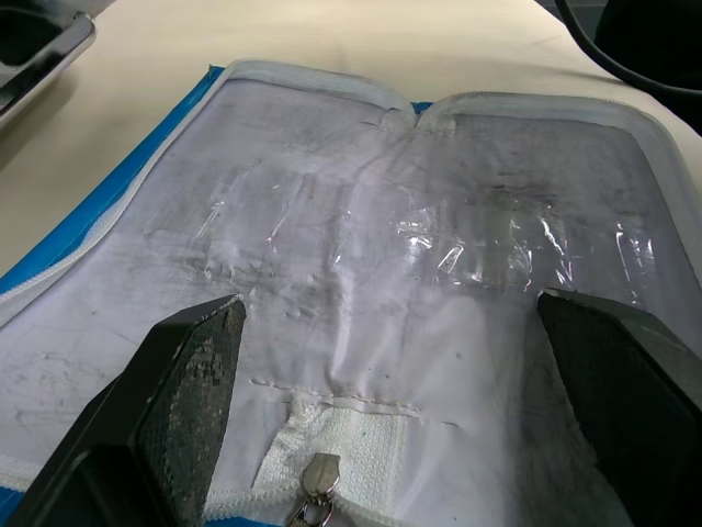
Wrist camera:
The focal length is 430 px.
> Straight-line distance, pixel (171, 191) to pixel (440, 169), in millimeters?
85 millimeters.
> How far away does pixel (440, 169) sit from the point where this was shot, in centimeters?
14.2 centimeters.
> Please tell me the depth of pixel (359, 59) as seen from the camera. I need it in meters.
0.222 meters.
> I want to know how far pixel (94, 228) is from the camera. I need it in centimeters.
12.0 centimeters.
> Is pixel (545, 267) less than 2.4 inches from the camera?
Nope.
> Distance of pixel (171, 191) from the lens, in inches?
5.2 inches.
